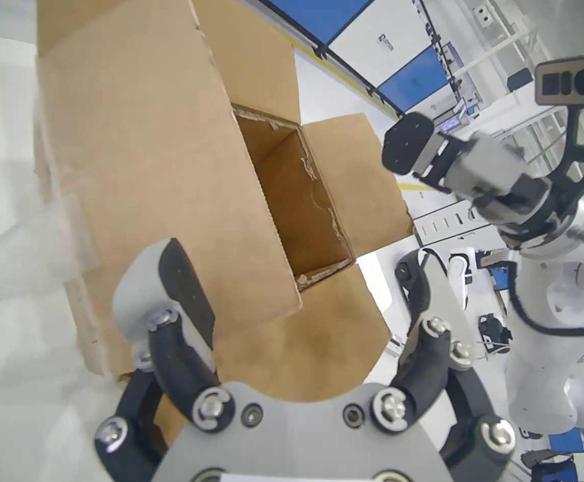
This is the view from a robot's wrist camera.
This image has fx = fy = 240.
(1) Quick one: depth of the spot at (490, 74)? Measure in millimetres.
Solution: Estimated at 5448 mm.
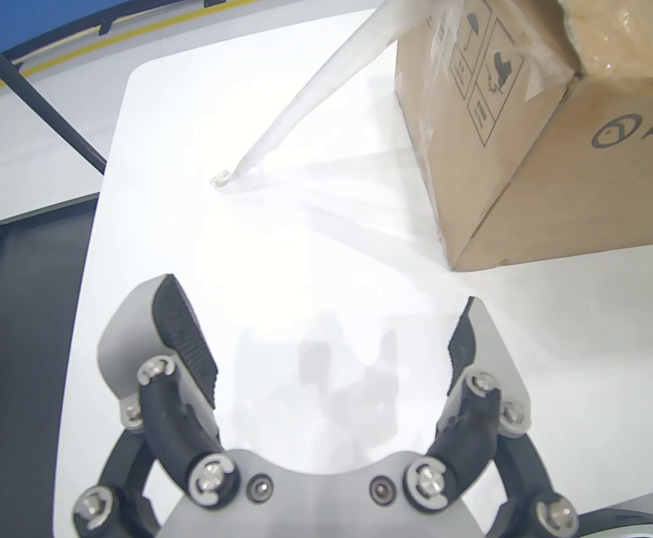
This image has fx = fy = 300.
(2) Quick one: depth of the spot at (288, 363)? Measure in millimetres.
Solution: Estimated at 220 mm.
